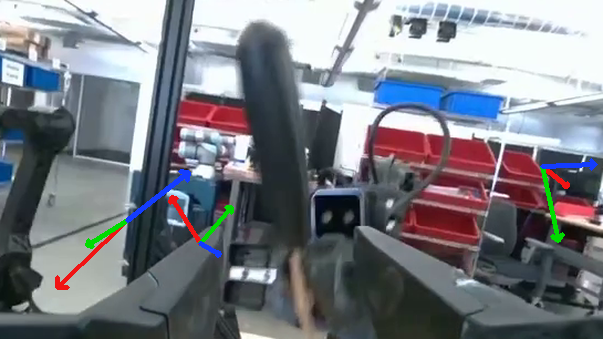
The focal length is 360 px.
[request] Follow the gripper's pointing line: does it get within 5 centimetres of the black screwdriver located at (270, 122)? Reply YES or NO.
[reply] YES
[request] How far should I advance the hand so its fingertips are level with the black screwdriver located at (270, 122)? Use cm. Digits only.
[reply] 7.2
